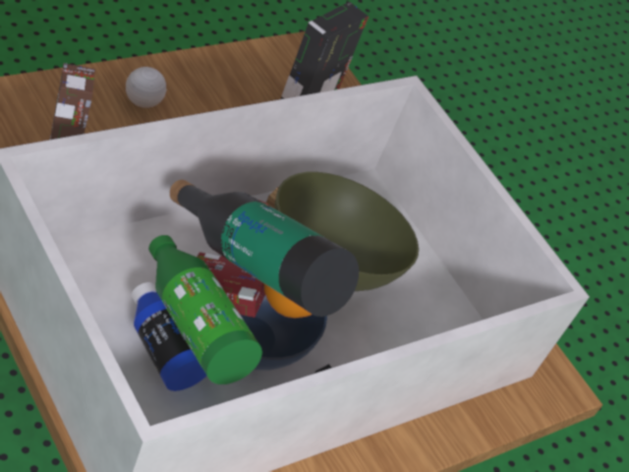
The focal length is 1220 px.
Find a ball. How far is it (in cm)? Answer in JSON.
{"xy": [145, 87], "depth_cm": 168.5}
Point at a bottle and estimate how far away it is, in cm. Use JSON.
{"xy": [203, 314], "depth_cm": 129.1}
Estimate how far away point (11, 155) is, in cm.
136.3
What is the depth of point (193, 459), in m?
1.259
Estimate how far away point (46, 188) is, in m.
1.436
